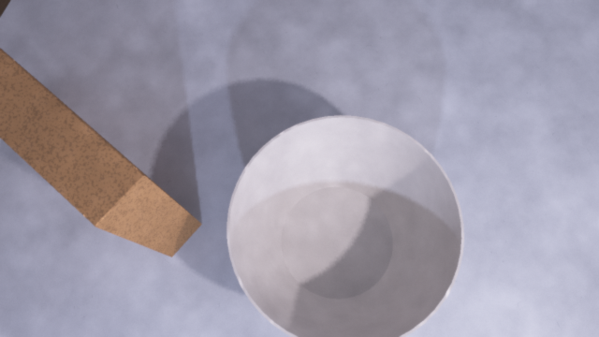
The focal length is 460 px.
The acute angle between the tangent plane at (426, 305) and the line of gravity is 11 deg.
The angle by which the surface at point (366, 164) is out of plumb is 27 deg.
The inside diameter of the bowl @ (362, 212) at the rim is 18.0 cm.
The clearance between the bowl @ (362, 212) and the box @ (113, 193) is 4.1 cm.
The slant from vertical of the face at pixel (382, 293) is 33 deg.
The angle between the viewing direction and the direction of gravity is 17 deg.
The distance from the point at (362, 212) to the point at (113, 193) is 24.5 cm.
